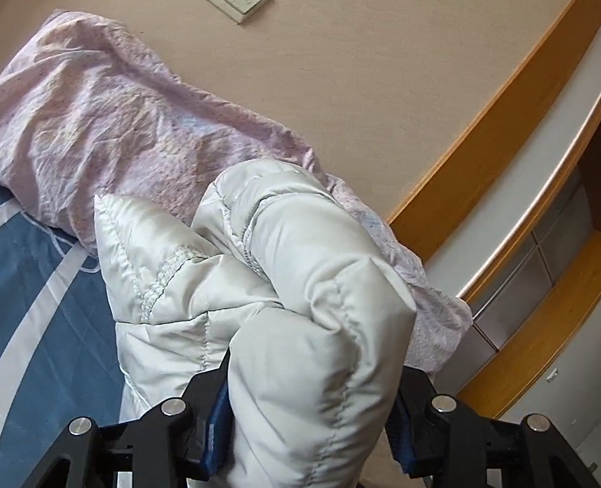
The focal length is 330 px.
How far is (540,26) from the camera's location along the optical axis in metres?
0.58

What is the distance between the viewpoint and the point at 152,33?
0.46m

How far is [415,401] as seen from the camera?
3.05 inches

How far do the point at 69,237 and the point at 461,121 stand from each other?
0.80 m

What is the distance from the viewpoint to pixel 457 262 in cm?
79.8

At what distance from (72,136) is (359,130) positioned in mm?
510

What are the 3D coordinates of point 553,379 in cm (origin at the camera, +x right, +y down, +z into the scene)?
(142.6, 75.1, 131.5)

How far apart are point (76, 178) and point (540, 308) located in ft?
6.41

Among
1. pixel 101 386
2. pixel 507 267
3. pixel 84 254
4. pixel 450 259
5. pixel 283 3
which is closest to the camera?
pixel 101 386

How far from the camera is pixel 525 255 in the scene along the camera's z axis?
127.6cm

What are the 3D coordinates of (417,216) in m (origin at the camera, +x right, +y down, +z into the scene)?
(0.263, -0.064, 0.707)

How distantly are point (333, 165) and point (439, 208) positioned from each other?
0.915 feet

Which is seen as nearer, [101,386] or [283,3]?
[101,386]

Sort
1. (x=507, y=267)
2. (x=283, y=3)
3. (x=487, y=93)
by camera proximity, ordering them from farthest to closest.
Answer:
(x=507, y=267) > (x=487, y=93) > (x=283, y=3)

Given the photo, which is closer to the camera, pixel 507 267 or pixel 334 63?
pixel 334 63

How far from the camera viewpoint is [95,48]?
37.3 centimetres

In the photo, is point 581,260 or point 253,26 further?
point 581,260

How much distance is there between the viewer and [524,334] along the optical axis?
1401mm

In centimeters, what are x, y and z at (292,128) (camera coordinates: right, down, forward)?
(-1.5, -21.8, 59.3)

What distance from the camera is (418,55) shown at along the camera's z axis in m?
0.57

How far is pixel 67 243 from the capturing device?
37.6 cm

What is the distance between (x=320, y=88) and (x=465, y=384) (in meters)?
1.65

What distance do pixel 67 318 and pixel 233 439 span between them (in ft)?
1.05
